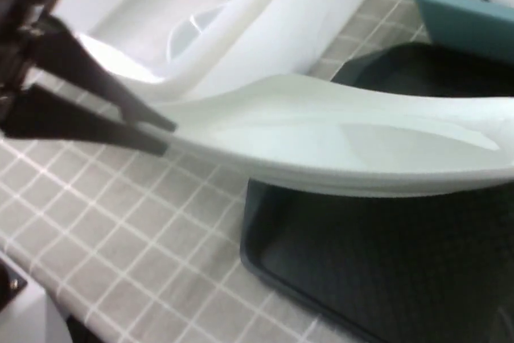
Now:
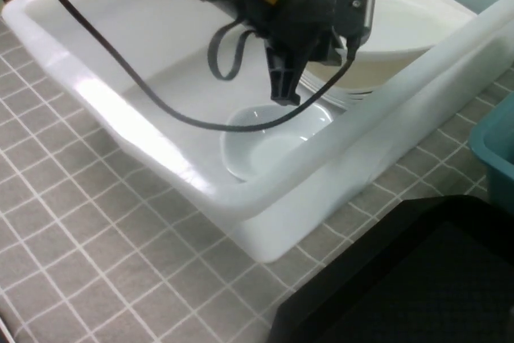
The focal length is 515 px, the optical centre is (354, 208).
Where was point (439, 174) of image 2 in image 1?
[381, 33]
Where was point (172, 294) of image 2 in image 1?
[157, 202]
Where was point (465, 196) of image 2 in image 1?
[406, 43]
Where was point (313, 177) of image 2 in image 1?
[244, 51]
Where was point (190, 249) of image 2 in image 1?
[164, 161]
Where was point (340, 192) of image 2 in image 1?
[283, 70]
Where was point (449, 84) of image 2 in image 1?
out of view
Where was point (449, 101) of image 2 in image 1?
out of view
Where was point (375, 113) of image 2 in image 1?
out of view
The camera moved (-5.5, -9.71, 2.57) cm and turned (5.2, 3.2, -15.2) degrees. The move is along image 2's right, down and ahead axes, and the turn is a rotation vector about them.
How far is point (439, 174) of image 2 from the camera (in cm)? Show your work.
In image 1: (381, 33)
Lens distortion: small
Without the rotation = (381, 33) rotated by (-5.2, -3.2, 15.2) degrees = (390, 93)
Parallax in y = 93 − 174 = -81 px
Pixels from centre = 93 − 208 = -115 px
Depth = (focal length × move down − pixels from centre × move ahead) / parallax = (515 × (-9.71) − (-115) × 2.57) / (-81) = (-5000.65 − (-295.55)) / (-81) = -4705.1 / (-81) = 58.1 cm
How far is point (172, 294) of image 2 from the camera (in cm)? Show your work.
In image 1: (157, 202)
Lens distortion: small
Without the rotation = (157, 202) rotated by (-5.2, -3.2, 15.2) degrees = (126, 192)
Parallax in y = 192 − 294 = -102 px
Pixels from centre = 192 − 208 = -16 px
Depth = (focal length × move down − pixels from centre × move ahead) / parallax = (515 × (-9.71) − (-16) × 2.57) / (-102) = (-5000.65 − (-41.12)) / (-102) = -4959.53 / (-102) = 48.6 cm
